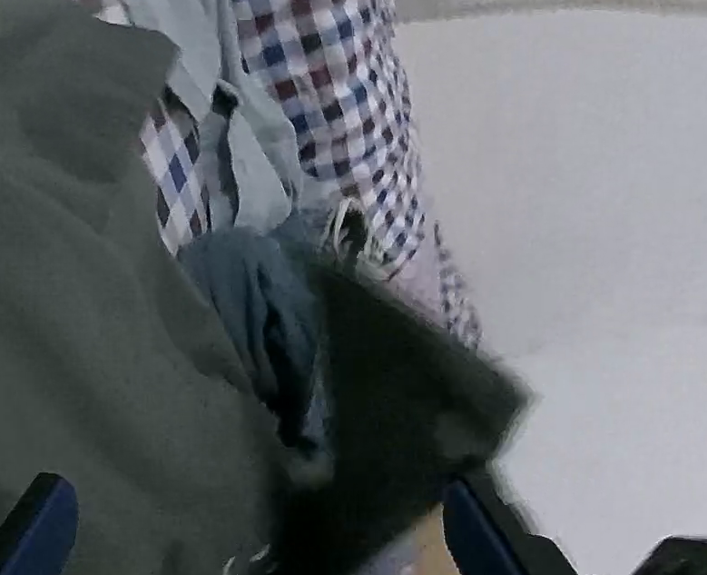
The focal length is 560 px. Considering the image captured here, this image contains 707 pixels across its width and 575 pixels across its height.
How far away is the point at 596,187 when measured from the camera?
4.466ft

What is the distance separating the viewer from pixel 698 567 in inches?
7.66

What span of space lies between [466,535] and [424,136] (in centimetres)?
120.8

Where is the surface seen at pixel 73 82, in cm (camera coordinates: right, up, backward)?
(-11.1, 8.8, -19.9)

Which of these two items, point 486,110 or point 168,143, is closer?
point 168,143

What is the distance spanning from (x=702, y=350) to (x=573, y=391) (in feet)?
1.860

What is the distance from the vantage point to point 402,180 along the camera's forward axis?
2.928 ft

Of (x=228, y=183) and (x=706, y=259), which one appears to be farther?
(x=706, y=259)

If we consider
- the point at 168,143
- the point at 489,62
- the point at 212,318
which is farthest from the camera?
the point at 489,62

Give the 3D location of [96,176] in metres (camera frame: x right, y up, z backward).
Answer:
(-0.106, 0.049, -0.215)

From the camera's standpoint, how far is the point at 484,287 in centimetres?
154.0

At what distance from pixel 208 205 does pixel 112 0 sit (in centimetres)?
19.9

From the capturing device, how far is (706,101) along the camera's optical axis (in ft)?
3.947

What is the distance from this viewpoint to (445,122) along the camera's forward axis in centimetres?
121.9

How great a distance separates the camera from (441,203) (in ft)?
4.440

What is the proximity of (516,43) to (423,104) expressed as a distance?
0.259m

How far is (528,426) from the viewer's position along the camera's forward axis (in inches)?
61.22

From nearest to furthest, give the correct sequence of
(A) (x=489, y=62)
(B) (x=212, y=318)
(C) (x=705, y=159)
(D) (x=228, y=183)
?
(B) (x=212, y=318) < (D) (x=228, y=183) < (A) (x=489, y=62) < (C) (x=705, y=159)

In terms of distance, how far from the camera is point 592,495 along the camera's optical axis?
53.82 inches

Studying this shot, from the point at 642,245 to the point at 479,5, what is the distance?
2.806 ft

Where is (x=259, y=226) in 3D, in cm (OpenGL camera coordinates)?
(-8.1, 5.3, -48.1)

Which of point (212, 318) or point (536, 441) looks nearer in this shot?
point (212, 318)

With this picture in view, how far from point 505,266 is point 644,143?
519 millimetres
